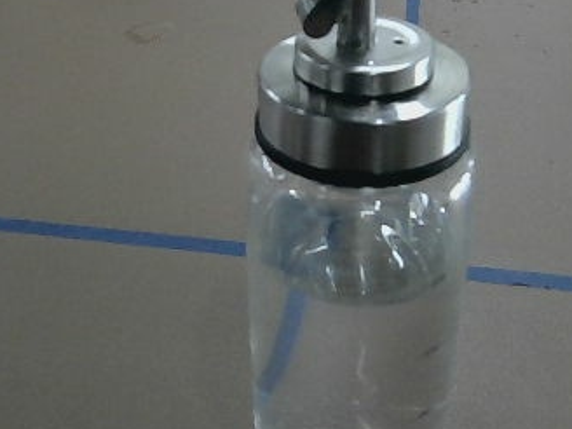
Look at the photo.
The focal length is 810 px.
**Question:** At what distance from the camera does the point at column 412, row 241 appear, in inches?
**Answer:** 7.5 in

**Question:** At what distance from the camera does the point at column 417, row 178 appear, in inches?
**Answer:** 7.2 in

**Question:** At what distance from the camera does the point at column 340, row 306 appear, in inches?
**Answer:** 7.9 in

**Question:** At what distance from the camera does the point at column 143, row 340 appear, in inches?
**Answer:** 13.6 in

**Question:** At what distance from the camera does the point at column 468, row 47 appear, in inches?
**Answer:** 22.3 in

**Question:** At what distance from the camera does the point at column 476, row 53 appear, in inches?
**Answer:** 22.1 in

